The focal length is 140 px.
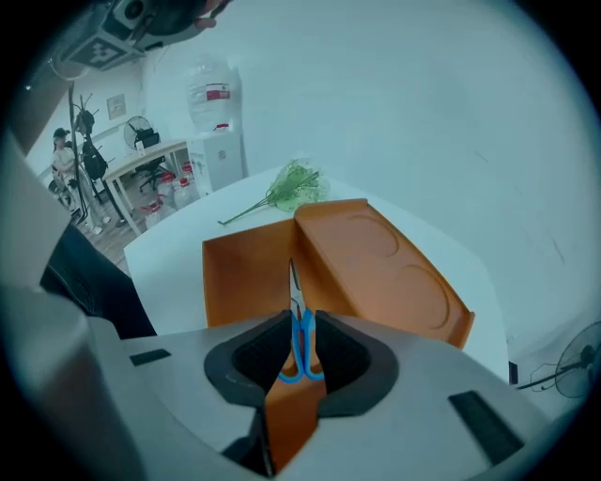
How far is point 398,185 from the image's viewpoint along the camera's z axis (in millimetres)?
465

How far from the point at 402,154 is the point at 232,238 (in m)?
0.588

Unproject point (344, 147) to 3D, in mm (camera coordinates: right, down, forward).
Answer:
(171, -378, 510)

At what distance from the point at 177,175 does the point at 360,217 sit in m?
1.237

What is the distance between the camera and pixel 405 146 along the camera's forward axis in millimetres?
379

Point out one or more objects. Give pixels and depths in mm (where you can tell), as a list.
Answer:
- orange container (381, 273): 152 mm
- blue-handled scissors (293, 295)

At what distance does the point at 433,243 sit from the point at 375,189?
305 mm

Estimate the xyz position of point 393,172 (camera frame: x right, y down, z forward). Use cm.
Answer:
(34.4, -25.5, 45.1)

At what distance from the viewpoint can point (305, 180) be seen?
31.4cm

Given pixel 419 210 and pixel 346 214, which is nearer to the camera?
pixel 346 214

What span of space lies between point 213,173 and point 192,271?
720 mm

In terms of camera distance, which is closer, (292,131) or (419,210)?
(419,210)

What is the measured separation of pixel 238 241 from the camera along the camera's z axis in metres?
0.173

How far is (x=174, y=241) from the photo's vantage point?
20.6cm

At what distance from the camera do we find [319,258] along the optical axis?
163mm

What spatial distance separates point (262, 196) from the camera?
0.325m

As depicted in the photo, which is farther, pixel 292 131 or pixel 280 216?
pixel 292 131

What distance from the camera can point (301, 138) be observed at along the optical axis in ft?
1.908
